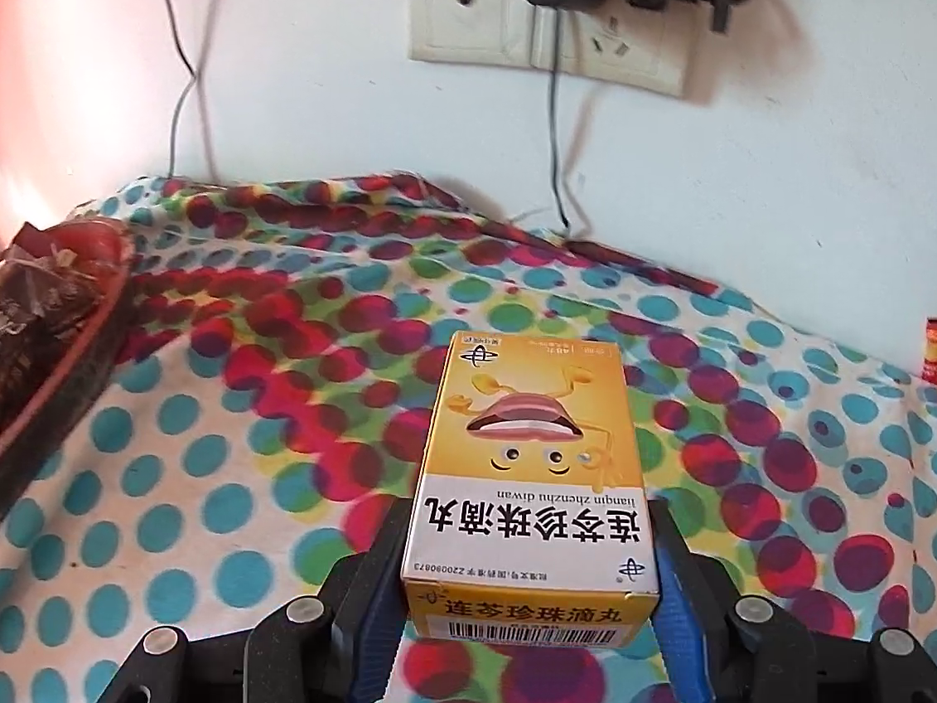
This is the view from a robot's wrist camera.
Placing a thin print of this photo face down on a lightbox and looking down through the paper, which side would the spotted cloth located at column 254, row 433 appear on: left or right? right
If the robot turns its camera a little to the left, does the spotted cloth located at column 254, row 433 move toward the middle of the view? yes
